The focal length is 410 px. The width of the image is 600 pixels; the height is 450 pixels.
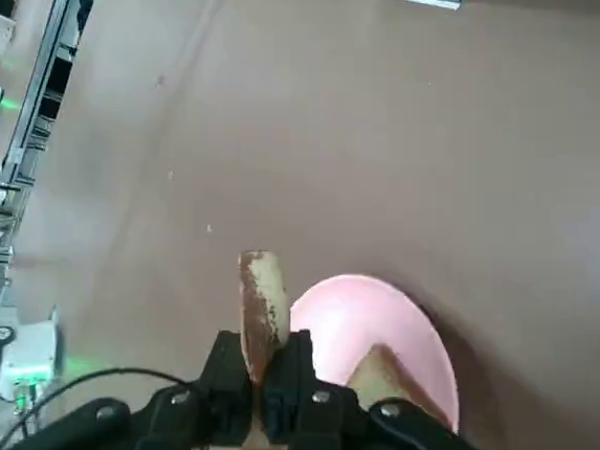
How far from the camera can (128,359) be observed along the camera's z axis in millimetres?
731

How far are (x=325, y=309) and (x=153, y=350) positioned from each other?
393 mm

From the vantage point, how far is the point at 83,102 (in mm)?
1180

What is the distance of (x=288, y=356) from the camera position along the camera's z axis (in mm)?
127

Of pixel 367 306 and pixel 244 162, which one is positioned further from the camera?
pixel 244 162

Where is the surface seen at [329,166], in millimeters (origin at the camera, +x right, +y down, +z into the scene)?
(33, -66, 465)

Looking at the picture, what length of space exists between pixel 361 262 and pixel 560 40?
250 mm

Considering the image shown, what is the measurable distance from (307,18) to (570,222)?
0.406 metres

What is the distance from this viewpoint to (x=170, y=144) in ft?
2.446

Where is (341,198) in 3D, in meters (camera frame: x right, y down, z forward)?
(0.045, -0.029, 0.445)

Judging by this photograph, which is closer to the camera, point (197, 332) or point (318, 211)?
point (318, 211)

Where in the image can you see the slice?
[263, 302]

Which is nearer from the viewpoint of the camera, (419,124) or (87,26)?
(419,124)

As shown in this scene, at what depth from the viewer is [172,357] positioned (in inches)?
24.83

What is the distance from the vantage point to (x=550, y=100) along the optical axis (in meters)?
0.318

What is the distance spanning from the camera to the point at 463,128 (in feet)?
1.192

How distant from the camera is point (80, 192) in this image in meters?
1.067

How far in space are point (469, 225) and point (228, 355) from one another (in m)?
0.277
